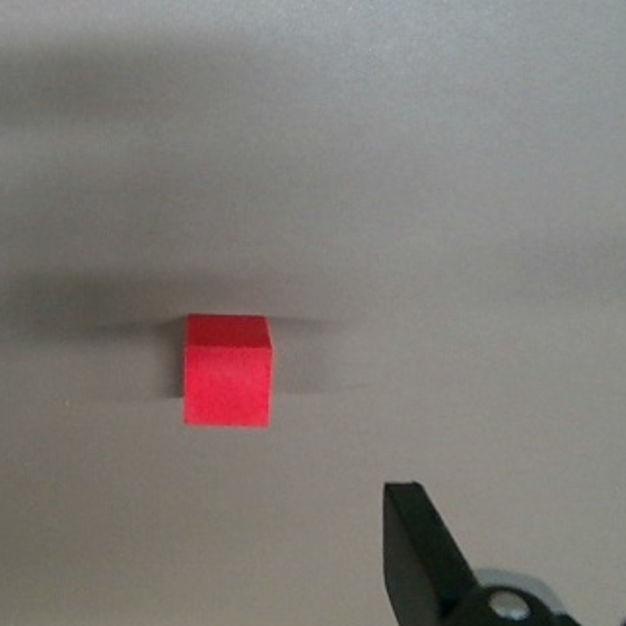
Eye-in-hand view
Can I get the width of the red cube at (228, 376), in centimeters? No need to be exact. 3 cm
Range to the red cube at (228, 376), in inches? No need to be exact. 12 in
